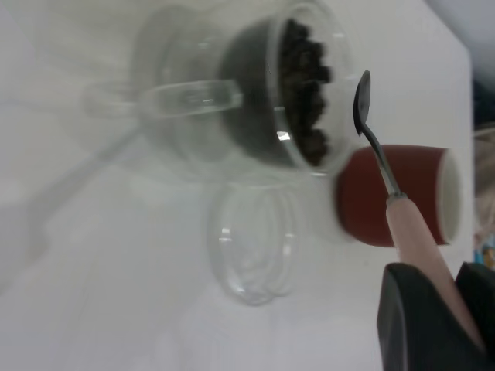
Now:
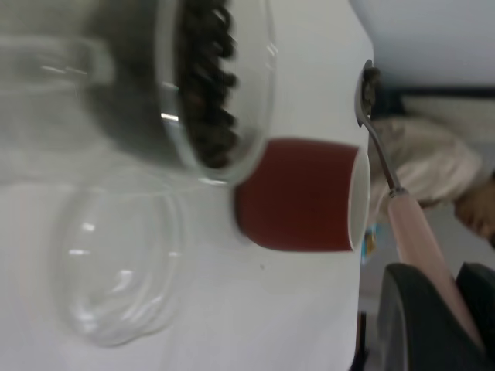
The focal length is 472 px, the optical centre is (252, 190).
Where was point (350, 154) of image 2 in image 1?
[435, 156]
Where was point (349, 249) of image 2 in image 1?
[445, 243]
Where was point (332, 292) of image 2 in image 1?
hidden
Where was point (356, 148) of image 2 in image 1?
[442, 151]
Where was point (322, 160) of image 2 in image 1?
[412, 163]
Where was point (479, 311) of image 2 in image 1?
on the gripper
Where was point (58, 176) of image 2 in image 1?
[206, 180]
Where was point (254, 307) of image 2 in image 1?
[360, 299]
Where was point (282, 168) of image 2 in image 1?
[377, 172]
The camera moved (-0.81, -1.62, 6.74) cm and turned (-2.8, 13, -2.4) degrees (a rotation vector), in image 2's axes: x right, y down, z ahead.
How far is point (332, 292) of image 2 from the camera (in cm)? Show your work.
In image 1: hidden, so can't triangulate
Depth by eye ≈ 67.7 cm
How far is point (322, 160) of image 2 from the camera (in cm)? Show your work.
In image 1: (412, 163)
Lens distortion: small
Corrected for the turn = (412, 163) rotated by (2.8, -13, 2.4) degrees = (301, 146)
Parallax in x = 301 - 322 = -21 px
Pixels from centre = 301 - 252 = 49 px
Depth = (focal length × move right - pixels from centre × move ahead) / parallax = (472 × (-0.81) - 49 × 6.74) / (-21) = (-382.32 - 330.26) / (-21) = -712.58 / (-21) = 33.9 cm
